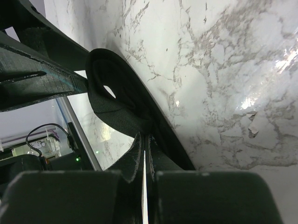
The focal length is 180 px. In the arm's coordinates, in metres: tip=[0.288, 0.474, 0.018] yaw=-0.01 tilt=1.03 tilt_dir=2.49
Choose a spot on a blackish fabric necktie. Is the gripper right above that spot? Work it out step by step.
Blackish fabric necktie: pixel (116, 102)
Going straight down, the gripper lands at: (153, 135)
Error right in the picture ≈ -0.018 m
Error up in the picture ≈ 0.028 m
Picture right, in the arm's axes = (cos(yaw), sin(yaw)) = (cos(-0.01), sin(-0.01)) = (1.000, -0.010)
Picture up, in the arm's axes = (-sin(yaw), cos(yaw)) = (0.010, 1.000)
Move = error right * picture right + error up * picture up = -0.018 * (1.000, -0.010) + 0.028 * (0.010, 1.000) = (-0.018, 0.028) m
New position = tip + move = (0.288, 0.474) + (-0.018, 0.028) = (0.270, 0.502) m
Distance to move = sqrt((-0.018)^2 + 0.028^2) = 0.033 m
Lined up (within 0.02 m)? 0.033 >= 0.02, so no
